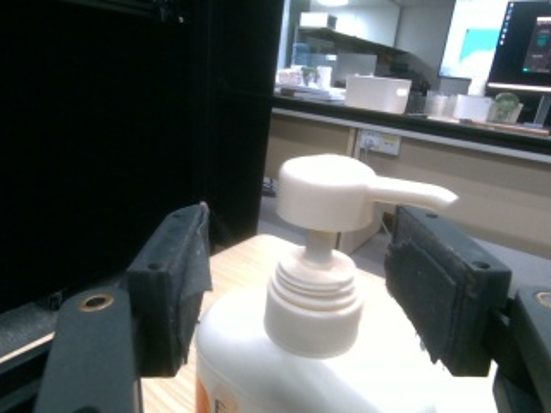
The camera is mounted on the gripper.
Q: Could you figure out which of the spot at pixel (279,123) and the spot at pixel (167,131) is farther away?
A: spot at pixel (279,123)
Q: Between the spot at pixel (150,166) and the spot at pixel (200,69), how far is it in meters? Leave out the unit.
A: 0.41
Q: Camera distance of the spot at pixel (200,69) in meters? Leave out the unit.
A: 1.33
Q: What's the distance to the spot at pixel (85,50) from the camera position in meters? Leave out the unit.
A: 1.11
